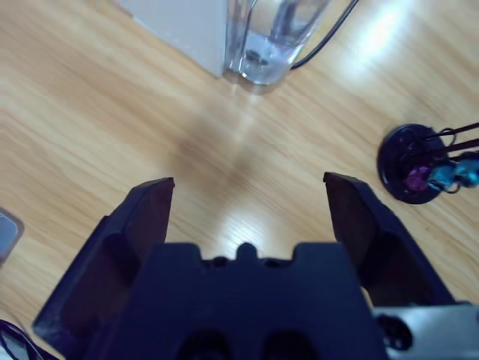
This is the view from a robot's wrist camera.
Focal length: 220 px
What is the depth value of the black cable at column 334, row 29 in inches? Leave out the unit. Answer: 11.7
